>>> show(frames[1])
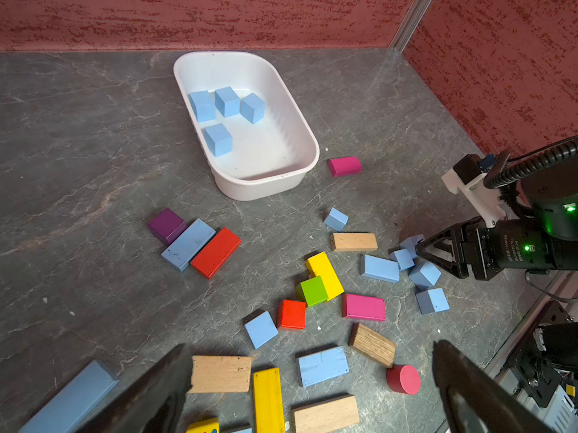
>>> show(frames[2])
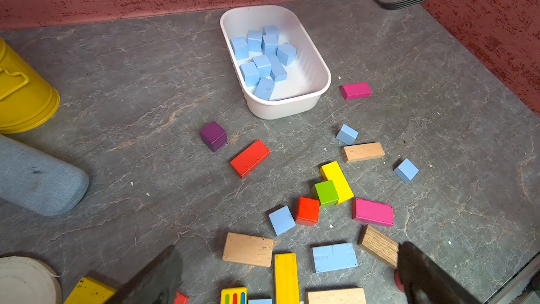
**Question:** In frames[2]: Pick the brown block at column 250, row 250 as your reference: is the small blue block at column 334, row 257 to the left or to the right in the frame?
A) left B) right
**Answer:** B

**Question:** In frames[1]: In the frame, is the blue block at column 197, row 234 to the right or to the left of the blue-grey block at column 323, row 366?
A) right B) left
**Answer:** B

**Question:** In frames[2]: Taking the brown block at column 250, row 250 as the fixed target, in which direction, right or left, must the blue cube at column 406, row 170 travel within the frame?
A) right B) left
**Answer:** B

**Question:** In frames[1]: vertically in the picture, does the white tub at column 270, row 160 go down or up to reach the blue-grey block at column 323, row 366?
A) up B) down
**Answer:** B

